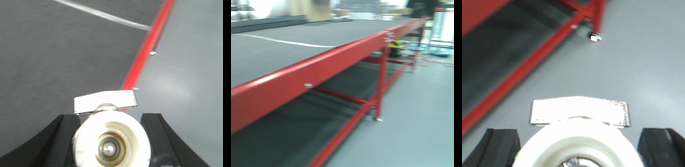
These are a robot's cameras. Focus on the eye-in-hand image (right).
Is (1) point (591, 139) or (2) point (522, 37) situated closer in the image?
(1) point (591, 139)

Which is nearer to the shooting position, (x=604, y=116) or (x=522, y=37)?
(x=604, y=116)

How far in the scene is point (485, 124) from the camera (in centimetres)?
118.6

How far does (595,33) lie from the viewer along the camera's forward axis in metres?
1.467

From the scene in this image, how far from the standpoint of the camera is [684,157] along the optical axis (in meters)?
0.102

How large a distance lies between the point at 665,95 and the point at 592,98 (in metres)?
1.124

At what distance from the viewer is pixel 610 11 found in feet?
5.221

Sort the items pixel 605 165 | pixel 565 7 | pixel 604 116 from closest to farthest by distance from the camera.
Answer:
1. pixel 605 165
2. pixel 604 116
3. pixel 565 7

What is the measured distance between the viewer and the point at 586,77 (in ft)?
4.373

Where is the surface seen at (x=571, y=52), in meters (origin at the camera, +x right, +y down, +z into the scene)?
(-0.010, -0.161, 1.423)

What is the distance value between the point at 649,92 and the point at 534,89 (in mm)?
530

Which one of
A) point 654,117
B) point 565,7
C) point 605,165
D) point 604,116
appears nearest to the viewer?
point 605,165

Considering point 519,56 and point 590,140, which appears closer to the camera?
point 590,140

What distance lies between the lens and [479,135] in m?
1.218

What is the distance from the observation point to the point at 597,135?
0.111 m

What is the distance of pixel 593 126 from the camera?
113 mm

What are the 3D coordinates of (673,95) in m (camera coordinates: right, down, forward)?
(0.456, 0.055, 1.271)

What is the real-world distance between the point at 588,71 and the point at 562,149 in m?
1.247

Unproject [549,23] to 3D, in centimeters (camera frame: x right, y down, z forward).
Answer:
(-13.7, -33.7, 155.3)

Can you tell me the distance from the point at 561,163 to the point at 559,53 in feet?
4.338

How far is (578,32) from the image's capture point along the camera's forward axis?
150.2 cm

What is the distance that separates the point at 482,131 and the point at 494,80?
26.9cm

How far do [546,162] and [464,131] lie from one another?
45.16 inches
